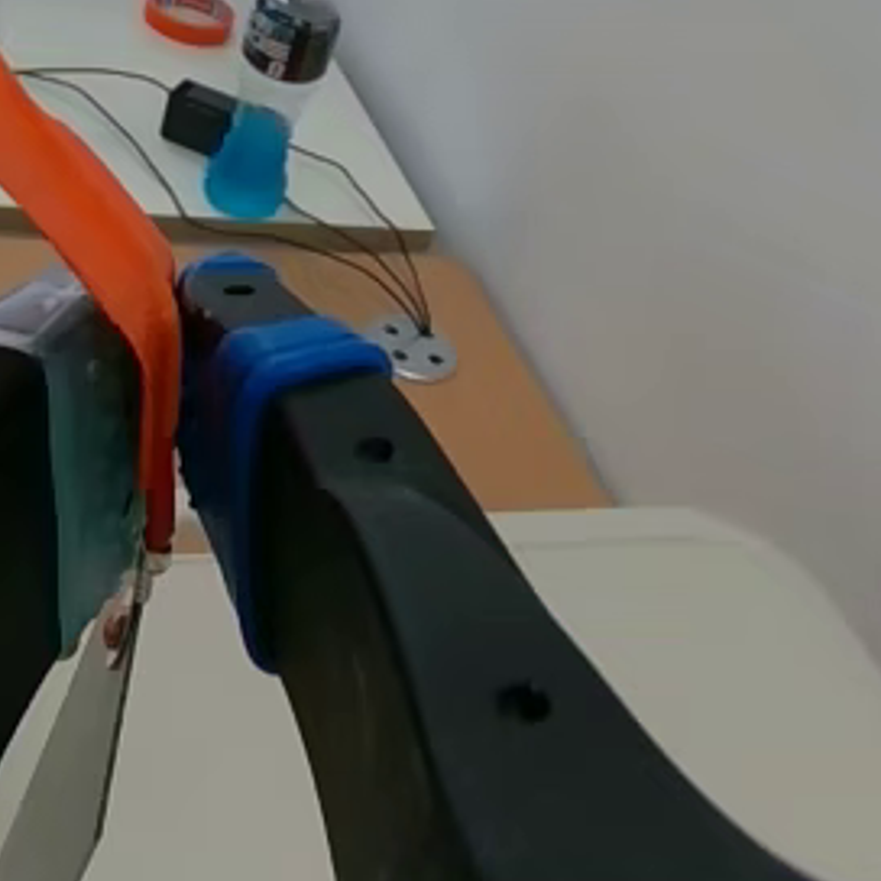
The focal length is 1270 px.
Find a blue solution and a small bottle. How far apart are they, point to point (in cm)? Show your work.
Blue solution: at (251, 170), depth: about 103.4 cm
Small bottle: at (293, 30), depth: about 94.3 cm
Offset across the image: about 10.2 cm
Depth offset = 103.4 - 94.3 = 9.1 cm
Total distance = sqrt(offset across the image^2 + depth offset^2) = sqrt(10.2^2 + 9.1^2) = 13.7 cm
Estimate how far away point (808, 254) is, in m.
0.758
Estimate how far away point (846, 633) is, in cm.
54.8
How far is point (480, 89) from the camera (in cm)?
109.5
